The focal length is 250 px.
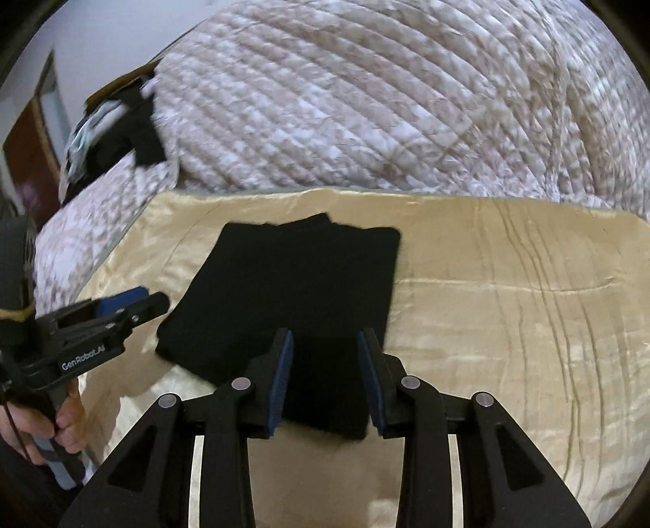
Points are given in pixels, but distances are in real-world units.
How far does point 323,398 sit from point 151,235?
0.43m

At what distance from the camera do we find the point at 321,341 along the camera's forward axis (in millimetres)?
170

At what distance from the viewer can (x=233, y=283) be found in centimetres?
22.1

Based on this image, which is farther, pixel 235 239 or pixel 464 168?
pixel 464 168

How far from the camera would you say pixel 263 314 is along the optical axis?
0.634 ft

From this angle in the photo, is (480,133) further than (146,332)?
Yes

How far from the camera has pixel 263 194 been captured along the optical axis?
16.53 inches

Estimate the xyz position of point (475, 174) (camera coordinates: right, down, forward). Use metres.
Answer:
(0.246, -0.157, 0.326)

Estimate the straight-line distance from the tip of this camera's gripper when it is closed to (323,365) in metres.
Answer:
0.04

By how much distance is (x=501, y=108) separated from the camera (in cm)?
23.1

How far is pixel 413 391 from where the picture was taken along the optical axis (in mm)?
70

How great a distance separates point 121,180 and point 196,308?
1.377ft

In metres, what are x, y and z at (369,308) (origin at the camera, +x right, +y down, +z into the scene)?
(0.034, 0.027, 0.183)

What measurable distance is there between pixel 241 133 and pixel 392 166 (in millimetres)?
282

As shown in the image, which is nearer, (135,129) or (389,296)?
(389,296)

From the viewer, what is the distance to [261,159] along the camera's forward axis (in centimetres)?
41.5

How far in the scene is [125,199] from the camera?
14.93 inches

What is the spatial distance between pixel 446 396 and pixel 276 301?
0.505ft

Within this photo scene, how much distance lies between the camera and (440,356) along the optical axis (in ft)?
0.51

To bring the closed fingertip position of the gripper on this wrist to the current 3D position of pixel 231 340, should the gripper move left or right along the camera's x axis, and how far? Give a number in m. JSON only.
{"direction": "left", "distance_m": 0.074}

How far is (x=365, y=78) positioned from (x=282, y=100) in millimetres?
147

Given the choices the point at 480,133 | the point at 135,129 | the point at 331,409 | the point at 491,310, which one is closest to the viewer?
the point at 331,409

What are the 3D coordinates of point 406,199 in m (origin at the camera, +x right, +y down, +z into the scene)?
(0.114, -0.100, 0.322)

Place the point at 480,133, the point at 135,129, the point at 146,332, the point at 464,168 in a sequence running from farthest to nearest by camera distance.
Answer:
the point at 135,129, the point at 464,168, the point at 480,133, the point at 146,332

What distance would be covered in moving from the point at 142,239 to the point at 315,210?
33.7 cm

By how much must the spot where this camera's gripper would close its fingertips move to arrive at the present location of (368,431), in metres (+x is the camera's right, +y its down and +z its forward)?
(0.027, 0.063, 0.002)

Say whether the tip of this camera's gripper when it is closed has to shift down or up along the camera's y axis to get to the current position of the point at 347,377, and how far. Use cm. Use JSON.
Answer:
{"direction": "down", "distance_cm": 3.2}
